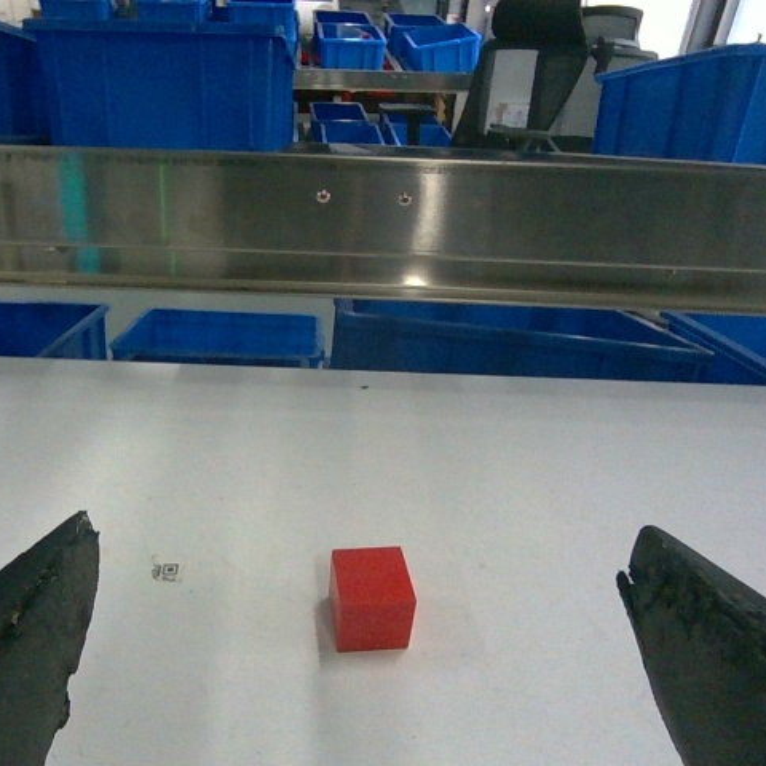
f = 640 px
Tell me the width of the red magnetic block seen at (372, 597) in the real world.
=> ~3.9 cm
